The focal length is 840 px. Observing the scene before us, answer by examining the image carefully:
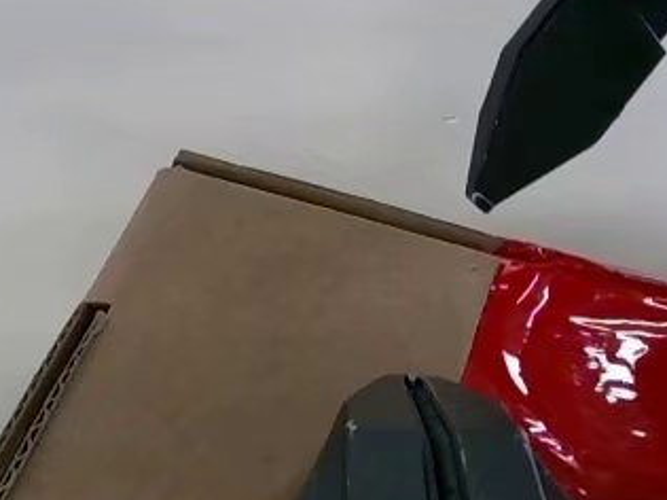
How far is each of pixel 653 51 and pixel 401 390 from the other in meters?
0.104

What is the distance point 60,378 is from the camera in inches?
4.23

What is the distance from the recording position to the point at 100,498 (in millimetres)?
96

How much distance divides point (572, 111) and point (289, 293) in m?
0.073

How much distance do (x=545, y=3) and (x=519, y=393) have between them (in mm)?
81

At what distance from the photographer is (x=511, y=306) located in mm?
117

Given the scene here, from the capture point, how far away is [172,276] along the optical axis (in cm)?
12.0

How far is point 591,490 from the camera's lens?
0.102 metres

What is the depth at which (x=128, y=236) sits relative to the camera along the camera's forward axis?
12.6cm

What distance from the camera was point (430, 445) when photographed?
7.1cm

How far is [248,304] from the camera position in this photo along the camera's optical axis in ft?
0.383

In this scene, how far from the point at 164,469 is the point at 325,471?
0.113 feet

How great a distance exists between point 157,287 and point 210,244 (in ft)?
0.034

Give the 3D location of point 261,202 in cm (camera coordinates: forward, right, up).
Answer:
(12.9, -1.1, 0.7)

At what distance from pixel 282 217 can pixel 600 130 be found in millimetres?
71

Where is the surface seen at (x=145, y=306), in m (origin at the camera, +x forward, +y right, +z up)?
(0.117, -0.026, -0.008)

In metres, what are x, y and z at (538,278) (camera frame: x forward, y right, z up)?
(0.120, 0.030, -0.004)

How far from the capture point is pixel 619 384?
10.9 centimetres
